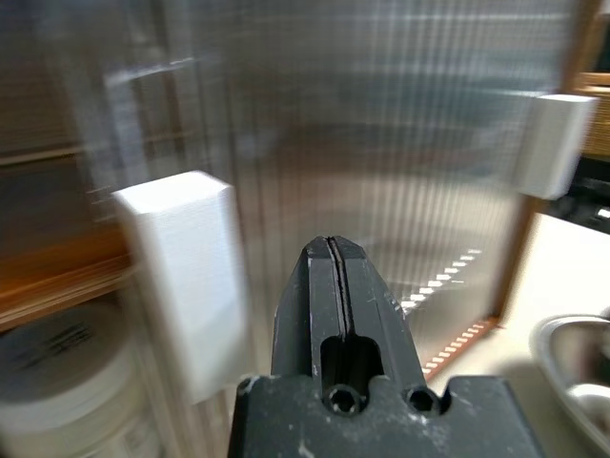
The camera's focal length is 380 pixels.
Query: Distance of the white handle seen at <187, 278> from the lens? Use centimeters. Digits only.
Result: 9.1
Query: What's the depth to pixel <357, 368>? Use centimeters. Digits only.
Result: 7.0
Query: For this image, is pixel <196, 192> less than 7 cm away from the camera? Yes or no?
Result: no
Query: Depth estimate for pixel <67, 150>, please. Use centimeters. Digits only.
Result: 10.1
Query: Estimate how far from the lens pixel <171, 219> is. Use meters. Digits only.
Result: 0.083
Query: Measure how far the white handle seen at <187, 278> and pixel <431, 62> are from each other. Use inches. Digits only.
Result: 4.8
